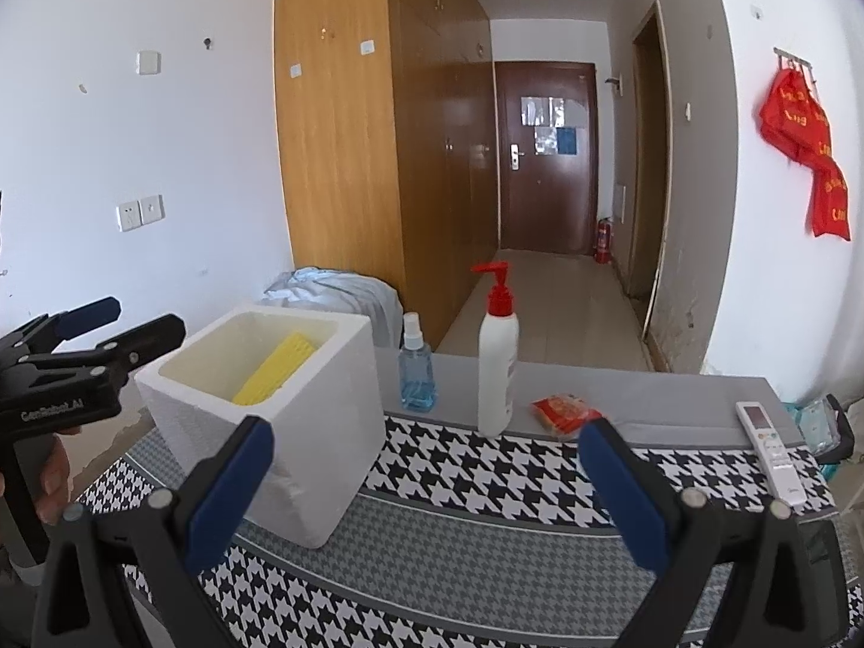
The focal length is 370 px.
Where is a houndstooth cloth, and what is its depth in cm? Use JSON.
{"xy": [485, 596], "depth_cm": 22.6}
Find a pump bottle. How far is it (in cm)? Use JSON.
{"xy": [498, 353], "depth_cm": 36.1}
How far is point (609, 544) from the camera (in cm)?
25.1
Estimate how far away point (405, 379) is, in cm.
44.3
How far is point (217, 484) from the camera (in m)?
0.071
